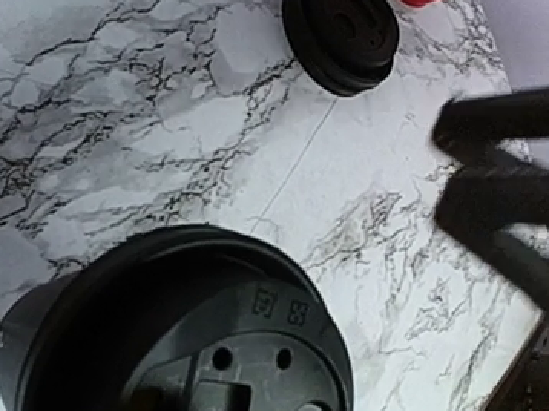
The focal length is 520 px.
Is it point (198, 249) or the loose black lid located at (341, 29) that's farther from the camera? -> The loose black lid located at (341, 29).
Is it point (417, 98) or point (88, 66) that's farther from the camera? -> Point (417, 98).
Is it point (537, 111) or point (147, 384) that's farther from the camera? -> Point (537, 111).
